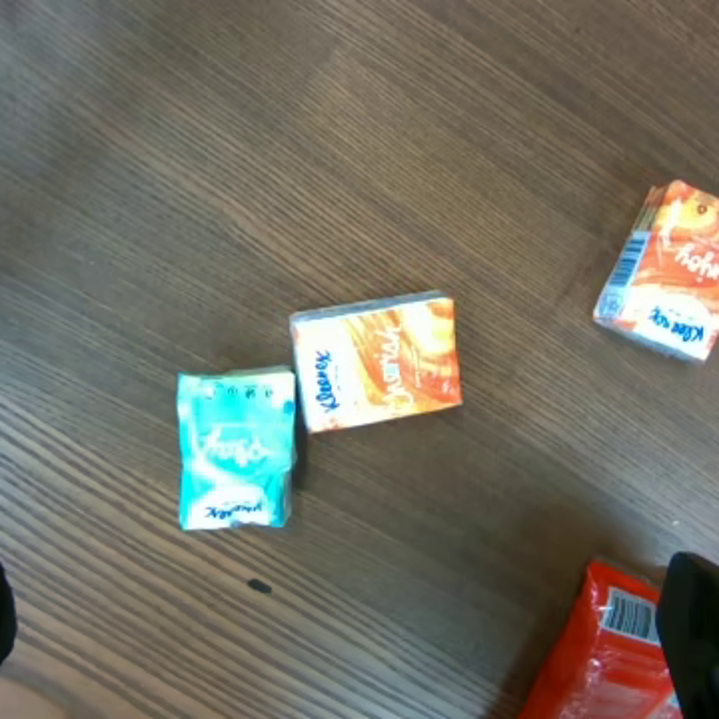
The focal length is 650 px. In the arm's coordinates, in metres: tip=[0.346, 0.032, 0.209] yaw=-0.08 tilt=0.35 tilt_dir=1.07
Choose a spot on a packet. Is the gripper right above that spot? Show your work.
Packet: at (236, 408)
Going straight down, the gripper lands at: (271, 379)
Error right in the image ≈ -0.015 m
Error up in the image ≈ -0.012 m
Image right, in the arm's axes = (cos(yaw), sin(yaw)) = (cos(-0.08), sin(-0.08)) = (0.997, -0.080)
Image up, in the arm's axes = (-sin(yaw), cos(yaw)) = (0.080, 0.997)
Move = error right * image right + error up * image up = -0.015 * (0.997, -0.080) + (-0.012) * (0.080, 0.997) = (-0.016, -0.011) m
New position = tip + move = (0.346, 0.032) + (-0.016, -0.011) = (0.330, 0.021) m
Length of the move = sqrt((-0.016)^2 + (-0.011)^2) = 0.019 m
Lined up (within 0.02 m)? 0.019 < 0.02, so yes
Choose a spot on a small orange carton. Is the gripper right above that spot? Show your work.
Small orange carton: at (692, 246)
Going straight down, the gripper lands at: (271, 379)
Error right in the image ≈ 0.195 m
Error up in the image ≈ 0.059 m
Image right, in the arm's axes = (cos(yaw), sin(yaw)) = (cos(-0.08), sin(-0.08)) = (0.997, -0.080)
Image up, in the arm's axes = (-sin(yaw), cos(yaw)) = (0.080, 0.997)
Move = error right * image right + error up * image up = 0.195 * (0.997, -0.080) + 0.059 * (0.080, 0.997) = (0.199, 0.043) m
New position = tip + move = (0.346, 0.032) + (0.199, 0.043) = (0.545, 0.075) m
Length of the move = sqrt(0.199^2 + 0.043^2) = 0.204 m
Lined up (within 0.02 m)? 0.204 >= 0.02, so no
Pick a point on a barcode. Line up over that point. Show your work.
Barcode: at (630, 612)
Going straight down, the gripper lands at: (271, 379)
Error right in the image ≈ 0.180 m
Error up in the image ≈ -0.124 m
Image right, in the arm's axes = (cos(yaw), sin(yaw)) = (cos(-0.08), sin(-0.08)) = (0.997, -0.080)
Image up, in the arm's axes = (-sin(yaw), cos(yaw)) = (0.080, 0.997)
Move = error right * image right + error up * image up = 0.180 * (0.997, -0.080) + (-0.124) * (0.080, 0.997) = (0.170, -0.138) m
New position = tip + move = (0.346, 0.032) + (0.170, -0.138) = (0.516, -0.106) m
Length of the move = sqrt(0.170^2 + (-0.138)^2) = 0.219 m
Lined up before moving (within 0.02 m)? 0.219 >= 0.02, so no
